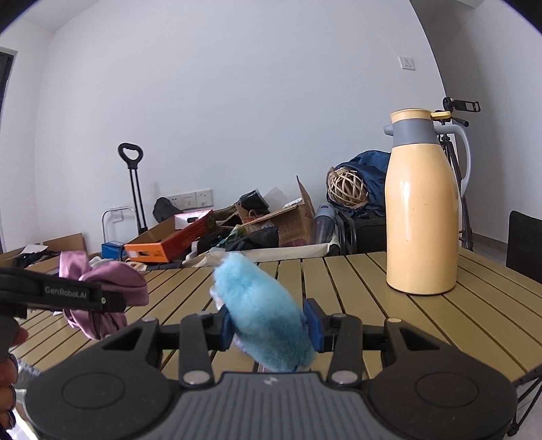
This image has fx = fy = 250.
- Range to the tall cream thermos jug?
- 13.4 in
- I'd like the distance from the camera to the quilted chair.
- No quilted chair in view, so I can't say.
